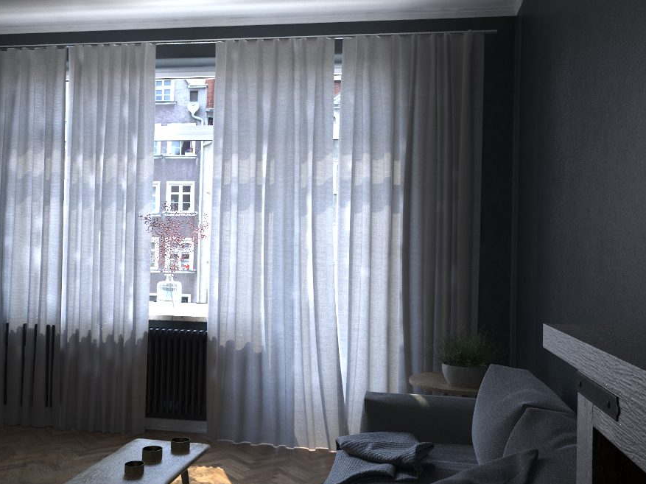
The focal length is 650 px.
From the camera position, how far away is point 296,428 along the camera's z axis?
437 cm

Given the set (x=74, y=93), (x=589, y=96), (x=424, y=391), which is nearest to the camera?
(x=589, y=96)

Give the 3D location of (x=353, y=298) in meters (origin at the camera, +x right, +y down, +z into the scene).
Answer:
(0.20, 0.38, 4.35)

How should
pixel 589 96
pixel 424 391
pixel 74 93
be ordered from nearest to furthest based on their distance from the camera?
pixel 589 96
pixel 424 391
pixel 74 93

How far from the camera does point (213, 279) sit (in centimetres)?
451

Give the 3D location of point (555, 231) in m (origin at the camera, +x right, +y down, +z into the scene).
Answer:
(1.11, -0.05, 3.16)

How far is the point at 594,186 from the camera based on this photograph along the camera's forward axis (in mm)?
2513

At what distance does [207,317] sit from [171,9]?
2189mm

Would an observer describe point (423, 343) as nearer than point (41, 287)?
Yes

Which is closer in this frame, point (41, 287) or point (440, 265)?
point (440, 265)

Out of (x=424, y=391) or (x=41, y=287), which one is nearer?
(x=424, y=391)

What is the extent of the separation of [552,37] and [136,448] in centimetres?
273

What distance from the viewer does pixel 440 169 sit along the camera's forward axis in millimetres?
4336

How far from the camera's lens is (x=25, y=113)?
4.74 meters

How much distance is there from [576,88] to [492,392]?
133 centimetres

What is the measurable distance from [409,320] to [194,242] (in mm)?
1675

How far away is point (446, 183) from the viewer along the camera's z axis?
14.0ft

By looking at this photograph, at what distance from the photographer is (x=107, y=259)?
4.60 metres

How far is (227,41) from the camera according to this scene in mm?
4508

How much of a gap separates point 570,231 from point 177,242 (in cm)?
278

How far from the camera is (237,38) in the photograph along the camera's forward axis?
454cm

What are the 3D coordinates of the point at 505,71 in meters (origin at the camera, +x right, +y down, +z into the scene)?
(1.24, -1.15, 4.48)

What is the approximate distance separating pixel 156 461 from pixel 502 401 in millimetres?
1300
